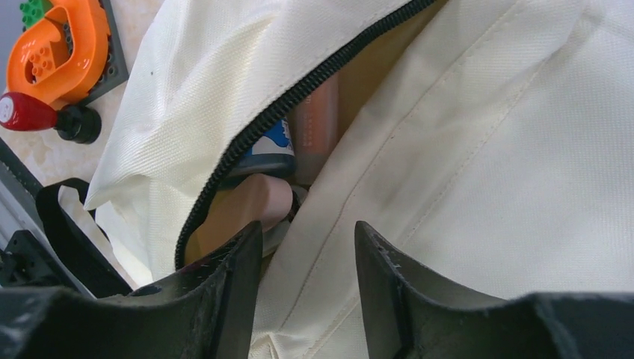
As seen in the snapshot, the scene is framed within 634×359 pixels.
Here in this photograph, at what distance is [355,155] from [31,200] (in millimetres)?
437

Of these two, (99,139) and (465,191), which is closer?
(465,191)

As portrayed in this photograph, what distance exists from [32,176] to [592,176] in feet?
1.765

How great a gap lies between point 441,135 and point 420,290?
0.359 feet

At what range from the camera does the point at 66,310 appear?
0.113 feet

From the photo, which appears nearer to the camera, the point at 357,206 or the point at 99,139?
the point at 357,206

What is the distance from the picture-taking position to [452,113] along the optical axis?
16.2 centimetres

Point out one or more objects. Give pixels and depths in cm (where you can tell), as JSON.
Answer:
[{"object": "orange toy", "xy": [56, 48], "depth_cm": 34.5}, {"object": "zipper", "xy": [299, 90]}, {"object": "pinkish tube", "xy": [314, 127], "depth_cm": 17.3}]

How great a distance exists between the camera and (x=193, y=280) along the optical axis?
0.080 metres

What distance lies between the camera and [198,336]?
2.53 inches

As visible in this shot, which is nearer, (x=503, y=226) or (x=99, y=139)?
(x=503, y=226)

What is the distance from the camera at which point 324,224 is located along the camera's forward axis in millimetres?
155

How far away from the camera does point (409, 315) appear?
6.5 centimetres

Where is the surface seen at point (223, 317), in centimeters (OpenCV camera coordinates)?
(-2.4, 3.4, 8.1)

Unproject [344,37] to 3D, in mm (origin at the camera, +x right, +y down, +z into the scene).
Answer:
(9, -46, 102)

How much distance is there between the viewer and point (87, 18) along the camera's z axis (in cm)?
32.7

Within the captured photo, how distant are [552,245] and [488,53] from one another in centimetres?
10.1

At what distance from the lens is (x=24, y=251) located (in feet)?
1.216
